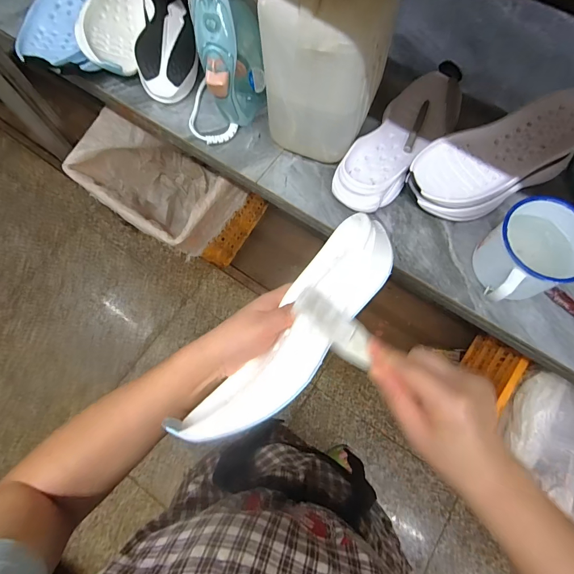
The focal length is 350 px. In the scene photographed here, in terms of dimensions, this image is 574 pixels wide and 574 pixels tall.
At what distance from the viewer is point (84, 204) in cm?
166.5

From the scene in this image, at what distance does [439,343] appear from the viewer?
1319 millimetres

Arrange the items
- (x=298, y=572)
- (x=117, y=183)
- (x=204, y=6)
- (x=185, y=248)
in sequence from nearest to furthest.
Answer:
(x=298, y=572) → (x=204, y=6) → (x=185, y=248) → (x=117, y=183)

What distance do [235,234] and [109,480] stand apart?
1.07 meters

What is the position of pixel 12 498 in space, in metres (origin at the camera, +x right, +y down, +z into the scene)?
(-0.216, 0.166, 0.297)

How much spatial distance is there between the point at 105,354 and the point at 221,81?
1309mm

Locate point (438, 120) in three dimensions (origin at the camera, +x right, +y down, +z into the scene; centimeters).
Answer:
(23.9, -26.3, 53.5)

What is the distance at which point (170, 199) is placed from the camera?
134.4cm

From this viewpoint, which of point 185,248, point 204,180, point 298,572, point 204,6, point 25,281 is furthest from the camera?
point 25,281

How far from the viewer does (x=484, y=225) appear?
1.644 feet

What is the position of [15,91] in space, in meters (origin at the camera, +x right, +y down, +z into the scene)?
(-0.725, -0.525, 0.959)

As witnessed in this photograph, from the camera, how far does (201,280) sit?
5.001 feet

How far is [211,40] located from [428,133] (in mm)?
336

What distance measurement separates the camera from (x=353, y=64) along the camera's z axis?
36.5cm

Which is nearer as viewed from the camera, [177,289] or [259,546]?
[259,546]

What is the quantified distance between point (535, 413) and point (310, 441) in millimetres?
749

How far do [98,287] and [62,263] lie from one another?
24.0cm

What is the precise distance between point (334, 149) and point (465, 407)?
38.7 centimetres

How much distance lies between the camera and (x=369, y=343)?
0.29 m

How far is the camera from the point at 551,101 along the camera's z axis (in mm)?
463

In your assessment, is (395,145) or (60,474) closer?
(60,474)

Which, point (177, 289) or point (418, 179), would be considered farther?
point (177, 289)

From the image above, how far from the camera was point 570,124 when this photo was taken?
1.499 feet
